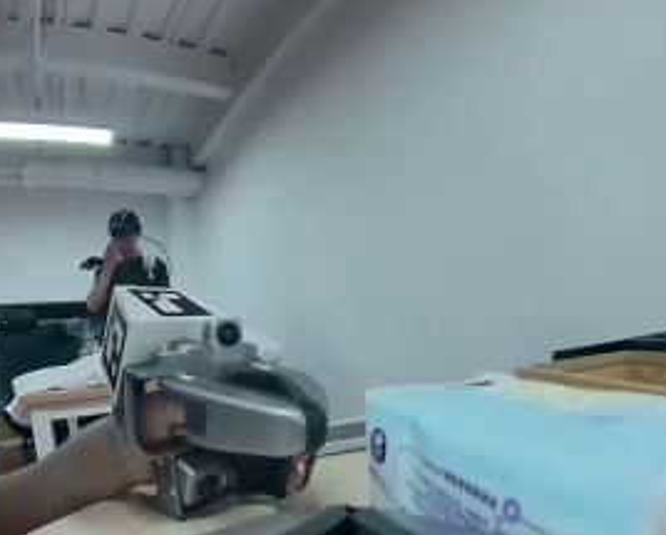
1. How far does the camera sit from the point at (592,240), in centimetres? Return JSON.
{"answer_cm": 89.6}
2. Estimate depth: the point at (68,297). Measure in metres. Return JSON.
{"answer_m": 3.138}
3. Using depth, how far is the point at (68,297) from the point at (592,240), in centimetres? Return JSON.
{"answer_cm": 390.4}
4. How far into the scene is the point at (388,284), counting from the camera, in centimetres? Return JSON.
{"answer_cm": 151.2}
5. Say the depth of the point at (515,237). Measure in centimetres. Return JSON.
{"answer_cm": 108.5}
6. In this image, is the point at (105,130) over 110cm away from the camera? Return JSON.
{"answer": true}
